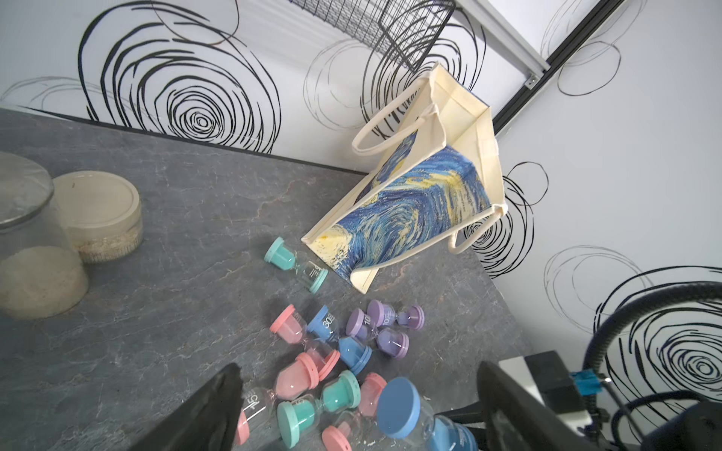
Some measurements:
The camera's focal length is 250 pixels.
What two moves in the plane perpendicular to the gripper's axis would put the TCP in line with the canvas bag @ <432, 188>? Right: 4.4 in, then down: 1.4 in.
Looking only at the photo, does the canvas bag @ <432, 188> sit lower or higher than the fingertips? Higher.
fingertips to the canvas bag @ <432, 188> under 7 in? Nope.
